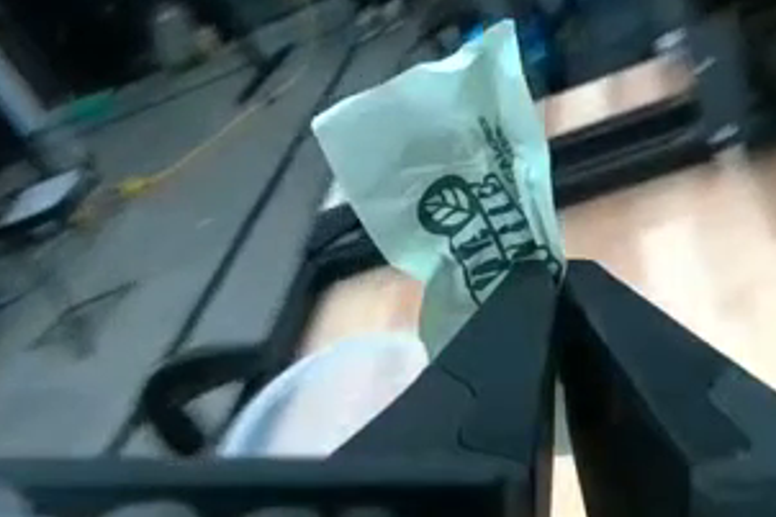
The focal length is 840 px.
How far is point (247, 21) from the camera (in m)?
4.652
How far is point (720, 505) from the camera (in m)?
0.056
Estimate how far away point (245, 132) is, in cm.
407.7
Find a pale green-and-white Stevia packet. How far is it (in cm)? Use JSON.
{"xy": [435, 142], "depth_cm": 12.5}
